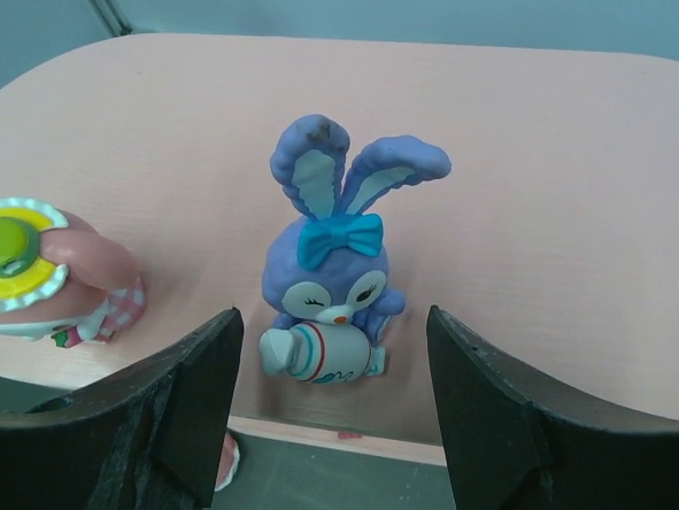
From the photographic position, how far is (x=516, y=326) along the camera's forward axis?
6.24 inches

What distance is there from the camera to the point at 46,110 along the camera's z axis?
8.58 inches

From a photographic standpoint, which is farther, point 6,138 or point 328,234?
point 6,138

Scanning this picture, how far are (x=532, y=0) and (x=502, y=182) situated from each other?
1.533 feet

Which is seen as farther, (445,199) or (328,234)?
(445,199)

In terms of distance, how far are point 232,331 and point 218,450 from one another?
0.033 metres

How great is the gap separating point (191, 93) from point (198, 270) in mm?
93

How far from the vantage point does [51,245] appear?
12.3 cm

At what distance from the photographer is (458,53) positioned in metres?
0.216

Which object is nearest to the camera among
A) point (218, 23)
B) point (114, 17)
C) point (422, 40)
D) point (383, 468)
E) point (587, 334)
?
point (587, 334)

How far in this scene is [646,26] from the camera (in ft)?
1.668

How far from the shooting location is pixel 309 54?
0.222 meters

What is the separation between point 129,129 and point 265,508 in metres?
0.404

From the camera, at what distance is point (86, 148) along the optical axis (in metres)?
0.206

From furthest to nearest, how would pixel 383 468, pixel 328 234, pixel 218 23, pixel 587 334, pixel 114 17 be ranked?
1. pixel 114 17
2. pixel 218 23
3. pixel 383 468
4. pixel 587 334
5. pixel 328 234

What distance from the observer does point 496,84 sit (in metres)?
0.207

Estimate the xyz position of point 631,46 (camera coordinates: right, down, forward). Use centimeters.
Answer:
(35.2, -25.1, 53.2)

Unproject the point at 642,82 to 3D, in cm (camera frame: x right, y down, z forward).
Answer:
(13.9, -7.9, 20.2)

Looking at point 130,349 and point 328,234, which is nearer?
point 328,234

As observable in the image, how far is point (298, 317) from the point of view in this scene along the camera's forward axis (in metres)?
0.127

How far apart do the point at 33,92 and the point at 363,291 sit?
0.208 meters

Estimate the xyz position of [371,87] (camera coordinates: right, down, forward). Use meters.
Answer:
(0.015, -0.078, 0.210)

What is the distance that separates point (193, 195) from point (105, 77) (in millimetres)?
90
